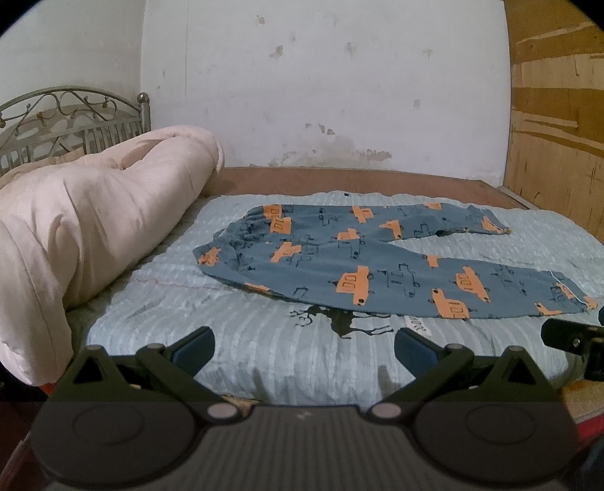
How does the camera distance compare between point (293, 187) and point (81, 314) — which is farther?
point (293, 187)

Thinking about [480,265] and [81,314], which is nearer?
[81,314]

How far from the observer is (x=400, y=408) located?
2.31 inches

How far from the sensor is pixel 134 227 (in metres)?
0.40

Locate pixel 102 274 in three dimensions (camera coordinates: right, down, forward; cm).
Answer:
(-30.9, 2.1, 34.6)

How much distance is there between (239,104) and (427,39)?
114.2 centimetres

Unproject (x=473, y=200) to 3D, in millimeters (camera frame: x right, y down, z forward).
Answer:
(704, -252, 998)

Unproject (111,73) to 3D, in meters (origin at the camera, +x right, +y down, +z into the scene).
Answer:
(-1.145, -1.108, 1.064)

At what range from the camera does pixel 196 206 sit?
727 mm

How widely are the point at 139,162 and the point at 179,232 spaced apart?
0.32 m

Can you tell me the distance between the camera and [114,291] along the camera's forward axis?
1.195ft

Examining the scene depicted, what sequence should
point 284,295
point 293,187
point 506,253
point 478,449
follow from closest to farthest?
1. point 478,449
2. point 284,295
3. point 506,253
4. point 293,187

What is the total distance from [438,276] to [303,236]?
261 millimetres

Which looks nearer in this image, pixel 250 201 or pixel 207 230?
pixel 207 230

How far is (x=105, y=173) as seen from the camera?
1.299ft

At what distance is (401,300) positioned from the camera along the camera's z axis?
1.066 ft

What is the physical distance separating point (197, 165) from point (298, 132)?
0.91 m

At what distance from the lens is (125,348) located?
242mm

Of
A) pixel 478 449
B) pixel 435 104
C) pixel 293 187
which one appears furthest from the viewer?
pixel 435 104

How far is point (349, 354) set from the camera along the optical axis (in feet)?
0.77

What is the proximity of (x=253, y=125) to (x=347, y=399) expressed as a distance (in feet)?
5.13

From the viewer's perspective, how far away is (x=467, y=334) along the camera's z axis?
0.24 meters

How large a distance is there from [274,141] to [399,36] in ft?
3.12
